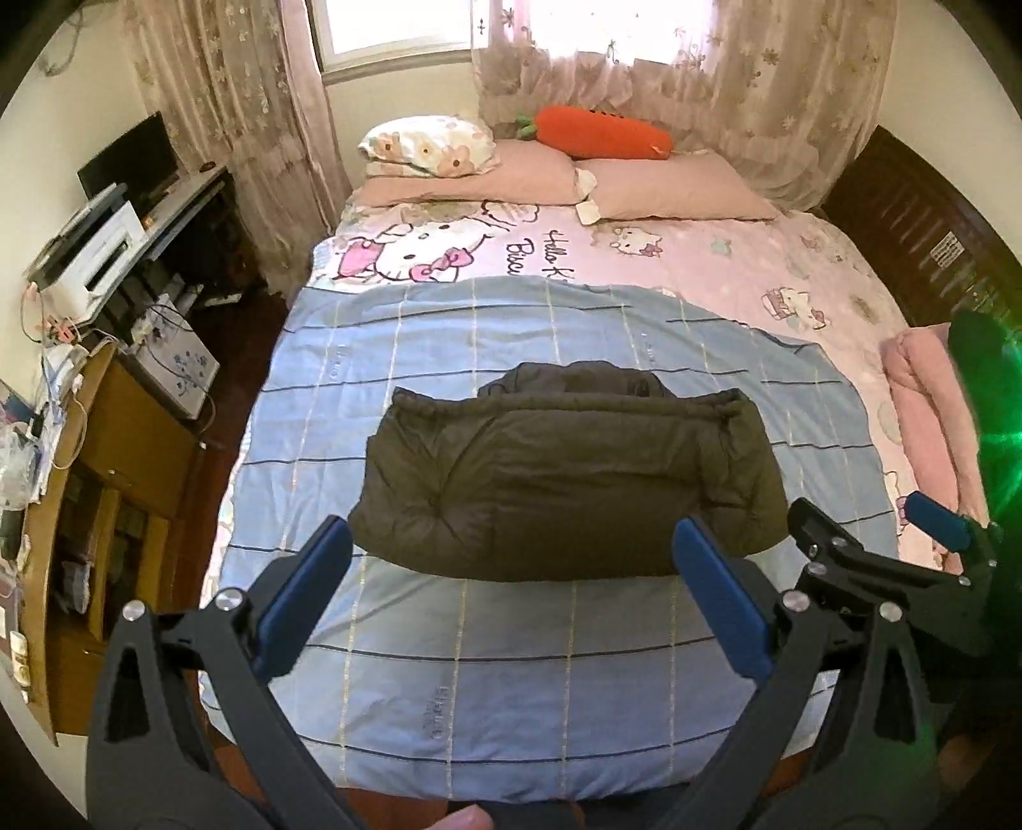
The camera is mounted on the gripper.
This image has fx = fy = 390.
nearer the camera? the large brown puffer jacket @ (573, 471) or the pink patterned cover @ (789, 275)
The large brown puffer jacket

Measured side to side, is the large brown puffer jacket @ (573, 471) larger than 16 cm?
Yes

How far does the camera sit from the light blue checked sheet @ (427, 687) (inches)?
Roughly 16.4 in

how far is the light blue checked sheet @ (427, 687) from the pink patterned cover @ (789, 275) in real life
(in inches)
Roughly 49.2 in

